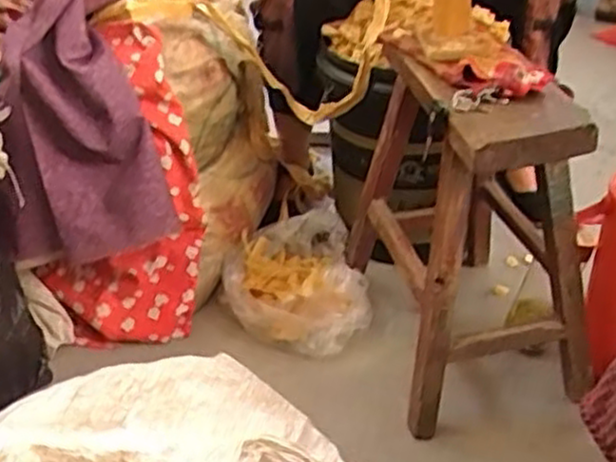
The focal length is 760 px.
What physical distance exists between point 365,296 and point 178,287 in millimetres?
298

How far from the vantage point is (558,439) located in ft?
3.371

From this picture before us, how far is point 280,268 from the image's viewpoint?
1310 mm

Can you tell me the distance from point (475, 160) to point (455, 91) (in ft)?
0.360

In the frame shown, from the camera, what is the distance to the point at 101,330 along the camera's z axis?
1.203 meters

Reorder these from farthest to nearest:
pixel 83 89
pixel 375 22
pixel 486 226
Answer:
pixel 486 226
pixel 375 22
pixel 83 89

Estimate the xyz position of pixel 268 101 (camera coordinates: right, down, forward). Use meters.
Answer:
(-0.073, -0.240, 1.409)

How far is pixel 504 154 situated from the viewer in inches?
31.58

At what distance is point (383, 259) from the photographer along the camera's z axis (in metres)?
1.392

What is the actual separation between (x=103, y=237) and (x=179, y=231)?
11.6 centimetres

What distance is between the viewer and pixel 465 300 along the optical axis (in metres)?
1.338

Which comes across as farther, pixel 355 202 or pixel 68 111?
pixel 355 202

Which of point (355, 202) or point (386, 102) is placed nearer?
point (386, 102)

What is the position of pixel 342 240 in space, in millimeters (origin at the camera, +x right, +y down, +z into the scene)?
(61, 16, 1340)

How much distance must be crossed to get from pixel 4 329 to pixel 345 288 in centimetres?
49.3

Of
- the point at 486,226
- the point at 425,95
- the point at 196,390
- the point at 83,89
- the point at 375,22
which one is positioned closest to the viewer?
the point at 196,390

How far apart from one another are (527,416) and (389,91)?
501 millimetres

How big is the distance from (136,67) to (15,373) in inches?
18.26

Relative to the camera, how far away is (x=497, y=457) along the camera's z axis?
1015 mm

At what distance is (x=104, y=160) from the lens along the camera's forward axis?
1122mm

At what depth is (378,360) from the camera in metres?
1.156

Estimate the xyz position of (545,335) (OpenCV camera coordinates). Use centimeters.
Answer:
(30.9, 13.6, 100.8)

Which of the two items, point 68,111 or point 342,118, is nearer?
point 68,111
